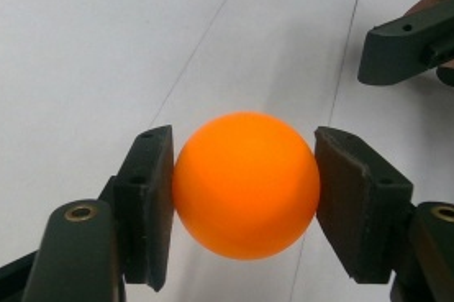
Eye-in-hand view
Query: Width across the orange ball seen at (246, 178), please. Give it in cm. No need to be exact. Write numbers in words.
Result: Four centimetres
